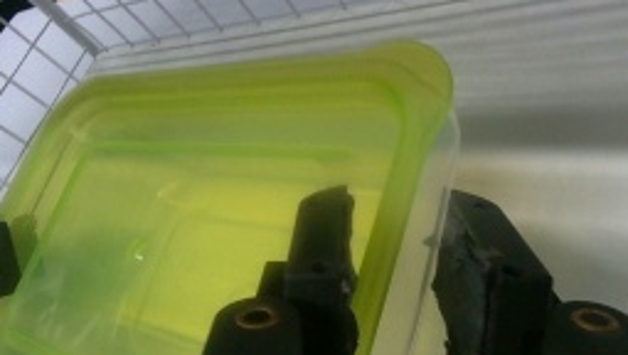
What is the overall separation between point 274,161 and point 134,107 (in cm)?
5.6

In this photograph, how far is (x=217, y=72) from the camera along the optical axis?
0.555ft

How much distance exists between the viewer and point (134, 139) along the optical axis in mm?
186

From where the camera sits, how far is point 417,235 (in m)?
0.092

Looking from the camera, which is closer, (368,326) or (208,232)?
(368,326)

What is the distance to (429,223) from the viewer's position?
9.3 centimetres

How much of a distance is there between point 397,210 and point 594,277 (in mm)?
66

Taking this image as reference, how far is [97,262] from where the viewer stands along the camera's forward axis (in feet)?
0.578

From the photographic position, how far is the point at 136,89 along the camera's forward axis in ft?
0.598

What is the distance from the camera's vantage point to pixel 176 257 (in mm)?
168

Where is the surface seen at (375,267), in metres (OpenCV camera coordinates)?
(0.010, 0.015, 0.088)

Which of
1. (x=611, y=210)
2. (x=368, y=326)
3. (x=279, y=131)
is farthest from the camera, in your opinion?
(x=279, y=131)

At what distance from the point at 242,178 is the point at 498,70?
91mm

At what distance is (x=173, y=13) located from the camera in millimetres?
333

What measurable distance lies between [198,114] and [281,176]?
0.036m

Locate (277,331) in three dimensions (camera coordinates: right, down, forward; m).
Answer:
(-0.005, 0.019, 0.065)

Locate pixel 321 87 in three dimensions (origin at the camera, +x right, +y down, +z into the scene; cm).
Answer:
(0.2, -2.2, 13.2)

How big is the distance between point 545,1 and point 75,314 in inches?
7.38

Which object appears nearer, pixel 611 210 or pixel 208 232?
pixel 611 210

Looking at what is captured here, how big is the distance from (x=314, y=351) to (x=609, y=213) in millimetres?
96

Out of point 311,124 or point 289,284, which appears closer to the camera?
point 289,284

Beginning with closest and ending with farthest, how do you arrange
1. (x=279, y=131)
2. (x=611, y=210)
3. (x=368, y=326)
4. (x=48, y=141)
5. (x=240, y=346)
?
(x=240, y=346) → (x=368, y=326) → (x=611, y=210) → (x=279, y=131) → (x=48, y=141)

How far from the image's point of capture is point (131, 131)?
0.186m
